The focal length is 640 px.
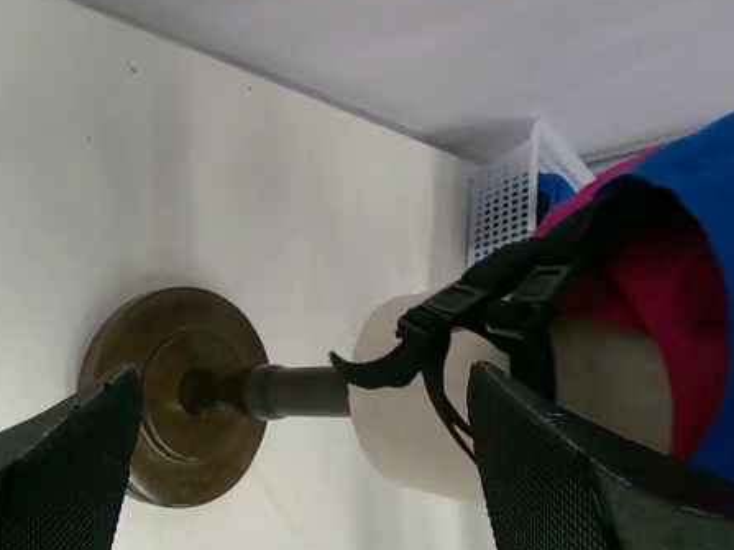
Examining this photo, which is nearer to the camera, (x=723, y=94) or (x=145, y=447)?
(x=145, y=447)

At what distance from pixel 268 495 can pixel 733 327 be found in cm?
43.5

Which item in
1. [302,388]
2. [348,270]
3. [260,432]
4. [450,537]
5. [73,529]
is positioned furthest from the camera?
[450,537]

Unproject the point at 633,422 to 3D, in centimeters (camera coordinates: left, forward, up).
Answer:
(-6.6, 16.4, -3.7)

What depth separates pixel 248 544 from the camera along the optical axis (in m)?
0.49

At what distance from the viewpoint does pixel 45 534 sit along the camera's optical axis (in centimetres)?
8.9

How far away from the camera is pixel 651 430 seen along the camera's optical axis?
16.1 centimetres

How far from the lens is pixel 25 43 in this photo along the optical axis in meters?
0.40

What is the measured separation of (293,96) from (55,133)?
0.24 metres

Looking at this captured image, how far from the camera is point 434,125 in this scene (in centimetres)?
75.4

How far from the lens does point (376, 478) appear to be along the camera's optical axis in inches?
24.49

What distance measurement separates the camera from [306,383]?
36.4 centimetres

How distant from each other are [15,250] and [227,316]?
0.15 m

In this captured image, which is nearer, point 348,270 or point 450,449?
point 450,449

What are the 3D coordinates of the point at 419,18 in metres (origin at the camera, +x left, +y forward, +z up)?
(-0.040, 0.512, 0.200)

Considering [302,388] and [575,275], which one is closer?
[575,275]

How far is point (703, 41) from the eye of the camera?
0.60 meters

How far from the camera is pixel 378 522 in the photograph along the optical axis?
0.61 meters

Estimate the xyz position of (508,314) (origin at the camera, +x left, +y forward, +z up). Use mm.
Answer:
(-38, 180, -11)

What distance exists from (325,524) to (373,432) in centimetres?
30.7

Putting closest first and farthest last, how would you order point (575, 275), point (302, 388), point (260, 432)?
1. point (575, 275)
2. point (302, 388)
3. point (260, 432)

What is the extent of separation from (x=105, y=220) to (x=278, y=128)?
0.657 feet

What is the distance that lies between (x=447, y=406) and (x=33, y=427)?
0.14 metres
